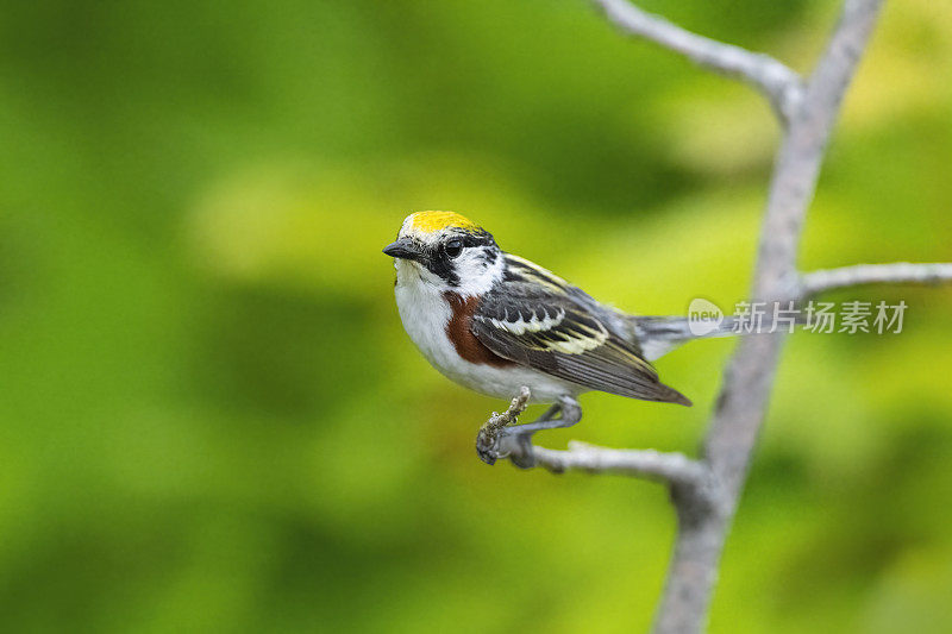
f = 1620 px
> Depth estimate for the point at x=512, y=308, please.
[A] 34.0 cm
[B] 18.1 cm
[A]
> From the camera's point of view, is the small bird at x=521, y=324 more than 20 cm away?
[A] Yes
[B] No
[A]
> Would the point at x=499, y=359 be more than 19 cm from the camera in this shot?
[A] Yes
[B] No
[A]
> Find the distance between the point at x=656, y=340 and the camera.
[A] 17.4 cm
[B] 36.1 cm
[B]
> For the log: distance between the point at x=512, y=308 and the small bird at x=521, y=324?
0.4 cm
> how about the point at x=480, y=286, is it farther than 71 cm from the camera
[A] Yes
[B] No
[B]
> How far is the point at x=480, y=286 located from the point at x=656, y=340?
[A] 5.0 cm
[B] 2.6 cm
[A]
